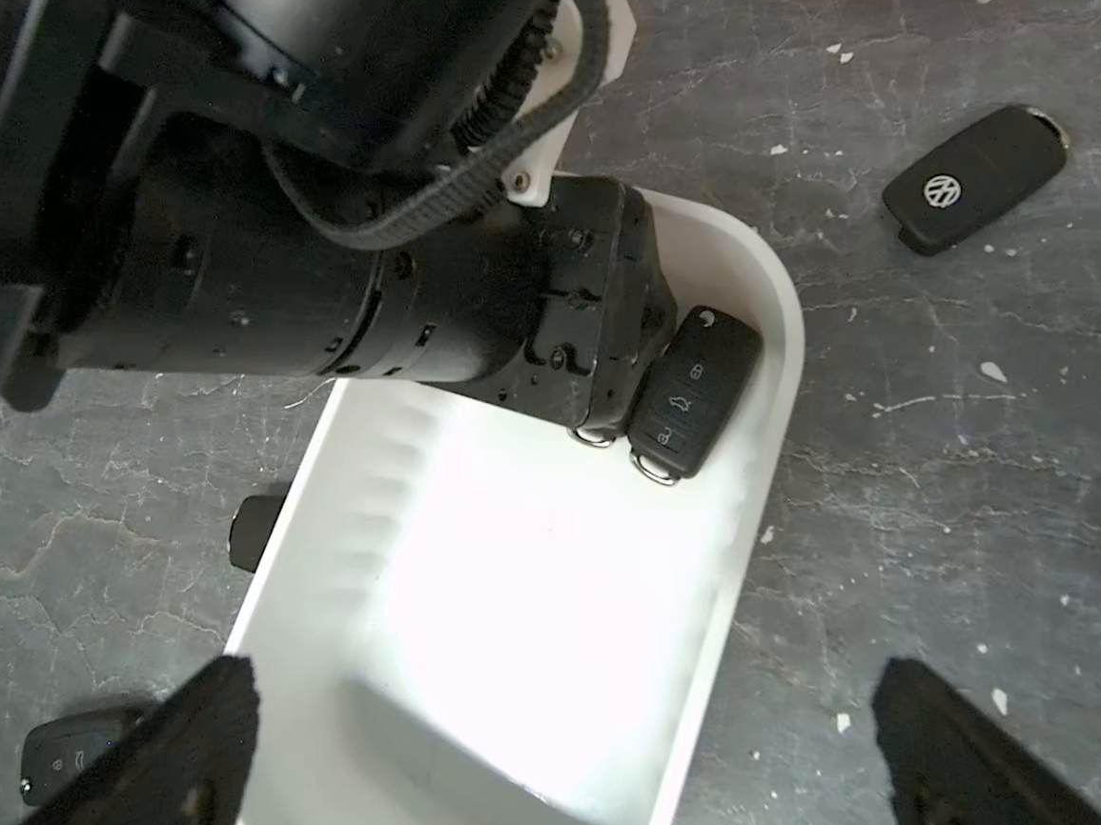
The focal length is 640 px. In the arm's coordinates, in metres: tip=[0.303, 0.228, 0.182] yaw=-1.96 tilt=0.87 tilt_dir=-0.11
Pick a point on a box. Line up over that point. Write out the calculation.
Box: at (784, 300)
Where the gripper would land: (709, 623)
Offset right in the picture ~ 0.036 m
Offset up in the picture ~ 0.094 m
Picture right, in the arm's axes = (cos(yaw), sin(yaw)) = (cos(-1.96), sin(-1.96)) = (-0.379, -0.925)
Picture up, in the arm's axes = (-sin(yaw), cos(yaw)) = (0.925, -0.379)
Move = offset right * picture right + offset up * picture up = 0.036 * (-0.379, -0.925) + 0.094 * (0.925, -0.379) = (0.073, -0.069) m
Target = tip + move = (0.303, 0.228) + (0.073, -0.069) = (0.376, 0.159) m
Length of the move = sqrt(0.073**2 + (-0.069)**2) = 0.100 m
Already lined up (within 0.02 m)? 0.100 >= 0.02, so no
